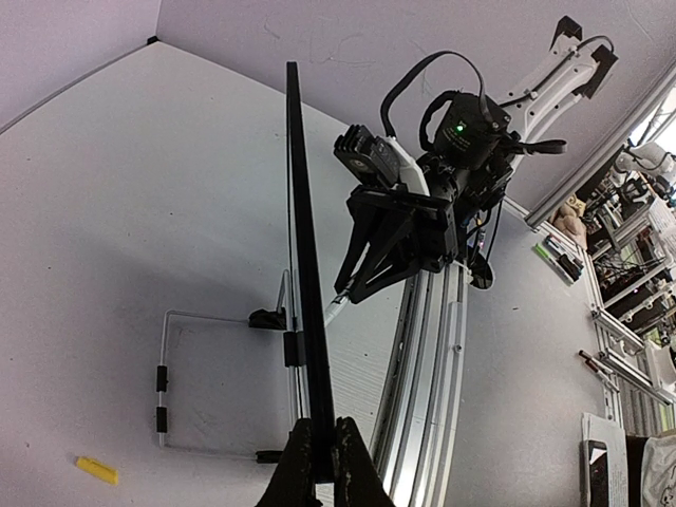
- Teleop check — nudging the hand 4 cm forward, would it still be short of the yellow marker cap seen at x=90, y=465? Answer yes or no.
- yes
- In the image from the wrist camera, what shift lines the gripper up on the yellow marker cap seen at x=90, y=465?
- 22.7 cm to the left and 20.6 cm down
